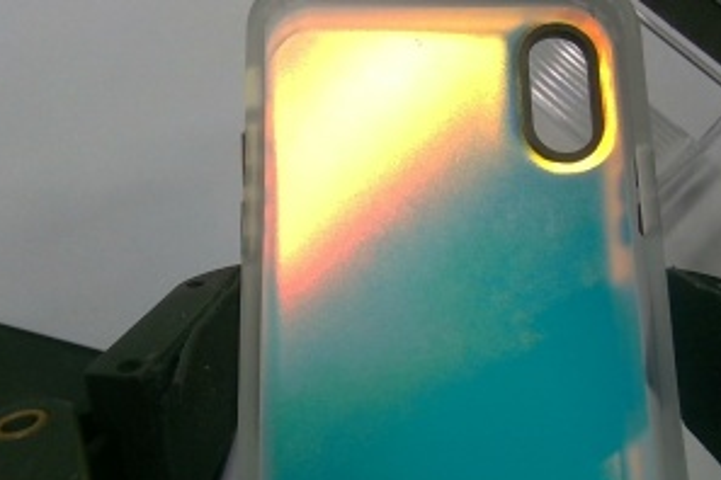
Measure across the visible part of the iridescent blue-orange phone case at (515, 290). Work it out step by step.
Physical size ≈ 6.7 cm
Edges: (241, 290), (666, 290)
Size in pixels = 666 - 241 = 425 px
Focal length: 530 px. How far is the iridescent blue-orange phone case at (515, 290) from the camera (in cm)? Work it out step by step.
Distance from the camera = focal length · physical size / size in pixels = 530 · 6.7 / 425 = 8.4 cm
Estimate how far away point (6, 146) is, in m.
0.19
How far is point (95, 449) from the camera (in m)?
0.06
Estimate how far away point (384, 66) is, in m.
0.09
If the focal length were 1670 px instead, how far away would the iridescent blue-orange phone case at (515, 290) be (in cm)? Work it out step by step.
Distance from the camera = focal length · physical size / size in pixels = 1670 · 6.7 / 425 = 26.3 cm
